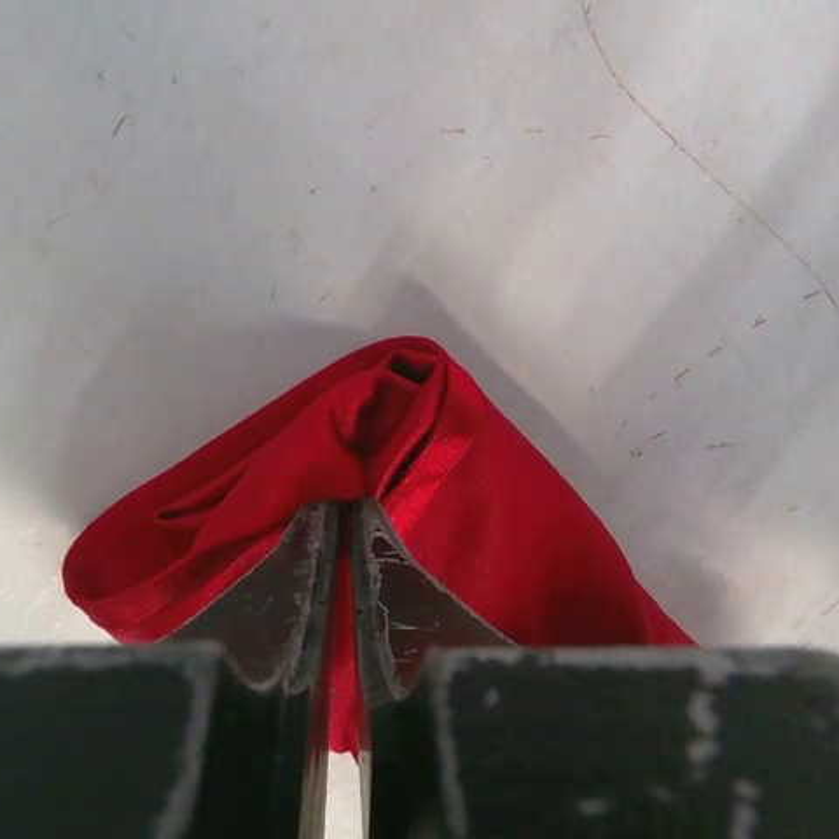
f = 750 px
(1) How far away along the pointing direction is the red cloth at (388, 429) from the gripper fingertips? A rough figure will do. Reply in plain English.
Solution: Still 0.01 m.
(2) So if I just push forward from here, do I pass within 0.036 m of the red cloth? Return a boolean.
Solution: True
